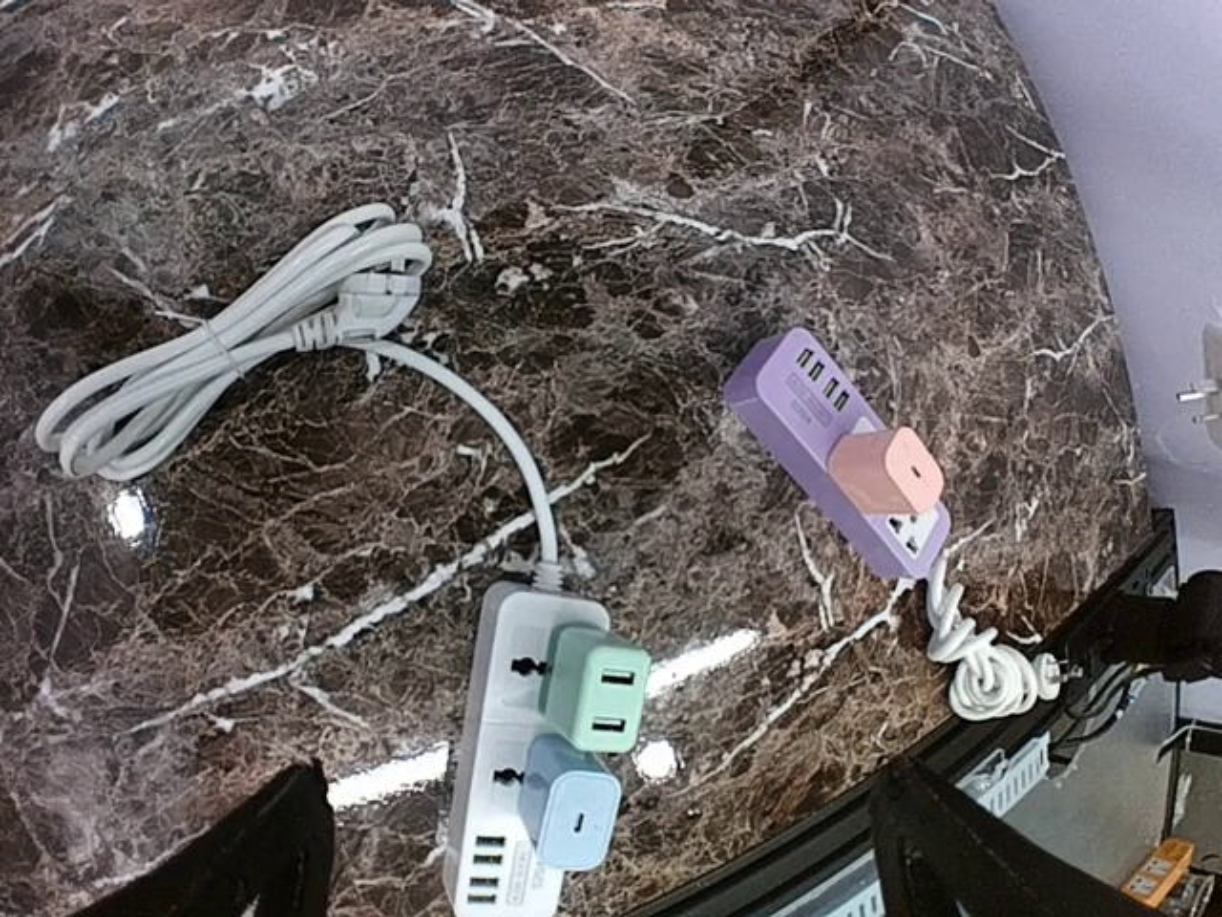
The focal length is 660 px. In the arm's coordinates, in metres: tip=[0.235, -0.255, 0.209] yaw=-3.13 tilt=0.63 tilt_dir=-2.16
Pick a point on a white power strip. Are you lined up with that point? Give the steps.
White power strip: at (493, 877)
Spot straight below the gripper: (436, 623)
Gap right in the image ≈ 0.014 m
Gap up in the image ≈ -0.114 m
Image right, in the arm's axes = (cos(yaw), sin(yaw)) = (cos(-3.13), sin(-3.13)) = (-1.000, -0.012)
Image up, in the arm's axes = (-sin(yaw), cos(yaw)) = (0.012, -1.000)
Move = gap right · image right + gap up · image up = 0.014 · (-1.000, -0.012) + (-0.114) · (0.012, -1.000) = (-0.015, 0.114) m
New position = tip + move = (0.235, -0.255) + (-0.015, 0.114) = (0.220, -0.141) m
Length of the move = √((-0.015)² + 0.114²) = 0.115 m
Lined up (within 0.02 m)? 0.115 ≥ 0.02, so no
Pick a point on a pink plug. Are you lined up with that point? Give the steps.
Pink plug: at (884, 469)
Spot straight below the gripper: (436, 623)
Gap right in the image ≈ 0.187 m
Gap up in the image ≈ 0.064 m
Image right, in the arm's axes = (cos(yaw), sin(yaw)) = (cos(-3.13), sin(-3.13)) = (-1.000, -0.012)
Image up, in the arm's axes = (-sin(yaw), cos(yaw)) = (0.012, -1.000)
Move = gap right · image right + gap up · image up = 0.187 · (-1.000, -0.012) + 0.064 · (0.012, -1.000) = (-0.186, -0.066) m
New position = tip + move = (0.235, -0.255) + (-0.186, -0.066) = (0.049, -0.321) m
Length of the move = √((-0.186)² + (-0.066)²) = 0.197 m
Lined up (within 0.02 m)? 0.197 ≥ 0.02, so no
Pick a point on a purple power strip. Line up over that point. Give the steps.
Purple power strip: at (795, 400)
Spot straight below the gripper: (436, 623)
Gap right in the image ≈ 0.168 m
Gap up in the image ≈ 0.100 m
Image right, in the arm's axes = (cos(yaw), sin(yaw)) = (cos(-3.13), sin(-3.13)) = (-1.000, -0.012)
Image up, in the arm's axes = (-sin(yaw), cos(yaw)) = (0.012, -1.000)
Move = gap right · image right + gap up · image up = 0.168 · (-1.000, -0.012) + 0.100 · (0.012, -1.000) = (-0.167, -0.102) m
New position = tip + move = (0.235, -0.255) + (-0.167, -0.102) = (0.068, -0.357) m
Length of the move = √((-0.167)² + (-0.102)²) = 0.196 m
Already lined up (within 0.02 m)? 0.196 ≥ 0.02, so no
